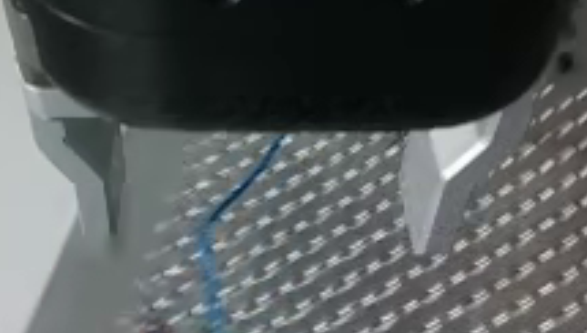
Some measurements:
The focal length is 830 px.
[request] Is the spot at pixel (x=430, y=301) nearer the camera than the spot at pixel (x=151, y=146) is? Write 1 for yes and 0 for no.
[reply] 1
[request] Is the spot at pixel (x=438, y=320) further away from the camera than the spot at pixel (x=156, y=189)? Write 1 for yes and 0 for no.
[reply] 0
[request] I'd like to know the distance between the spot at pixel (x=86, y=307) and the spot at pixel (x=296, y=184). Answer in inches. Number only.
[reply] 5.3
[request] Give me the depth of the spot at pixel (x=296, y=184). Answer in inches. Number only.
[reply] 18.2
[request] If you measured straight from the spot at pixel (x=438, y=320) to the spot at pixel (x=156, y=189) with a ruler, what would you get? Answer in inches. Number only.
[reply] 6.6
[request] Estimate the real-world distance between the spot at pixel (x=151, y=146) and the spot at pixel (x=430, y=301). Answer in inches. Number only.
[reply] 7.3
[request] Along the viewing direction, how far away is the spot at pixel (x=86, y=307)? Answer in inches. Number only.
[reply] 16.1
